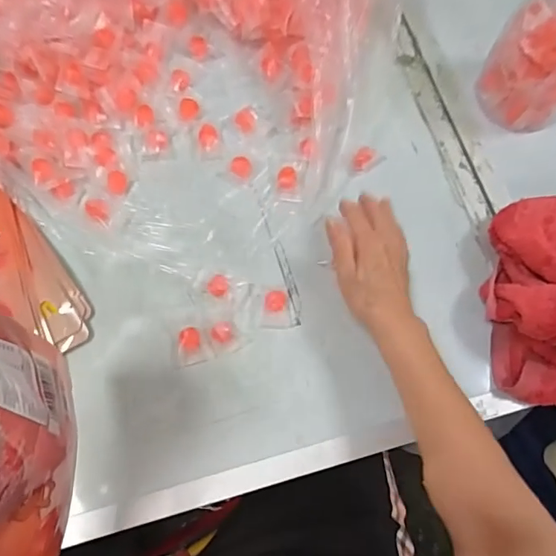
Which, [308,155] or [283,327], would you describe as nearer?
[283,327]

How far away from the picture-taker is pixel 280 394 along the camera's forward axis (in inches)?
17.71

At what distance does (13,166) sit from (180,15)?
0.858 ft

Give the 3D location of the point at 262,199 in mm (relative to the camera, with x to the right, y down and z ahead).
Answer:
(-18, -77, 544)

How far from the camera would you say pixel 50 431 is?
0.284 m

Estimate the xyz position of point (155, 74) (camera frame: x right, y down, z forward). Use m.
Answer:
(-0.137, -0.214, 0.585)

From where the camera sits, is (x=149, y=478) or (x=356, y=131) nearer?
(x=149, y=478)

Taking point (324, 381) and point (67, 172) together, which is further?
point (67, 172)

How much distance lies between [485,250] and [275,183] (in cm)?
23.5

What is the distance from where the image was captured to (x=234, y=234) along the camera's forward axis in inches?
20.59

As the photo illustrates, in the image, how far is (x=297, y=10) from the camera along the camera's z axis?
22.15 inches

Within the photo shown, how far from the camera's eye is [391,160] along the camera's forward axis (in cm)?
57.0

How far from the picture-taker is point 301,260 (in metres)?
0.518

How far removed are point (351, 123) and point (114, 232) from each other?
277 millimetres

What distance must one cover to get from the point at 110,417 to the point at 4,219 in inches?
9.00

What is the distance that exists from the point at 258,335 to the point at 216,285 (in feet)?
0.212

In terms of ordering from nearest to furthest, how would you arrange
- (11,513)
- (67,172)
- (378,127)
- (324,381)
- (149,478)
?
(11,513)
(149,478)
(324,381)
(67,172)
(378,127)

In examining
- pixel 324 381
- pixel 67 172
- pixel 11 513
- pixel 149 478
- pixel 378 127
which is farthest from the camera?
pixel 378 127

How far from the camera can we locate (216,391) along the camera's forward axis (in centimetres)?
45.1

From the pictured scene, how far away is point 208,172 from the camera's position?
0.554 metres

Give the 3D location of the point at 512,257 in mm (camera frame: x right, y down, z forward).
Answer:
(231, -14, 504)

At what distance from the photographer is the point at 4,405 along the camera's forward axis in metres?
0.225

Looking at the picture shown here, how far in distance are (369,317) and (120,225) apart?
270mm
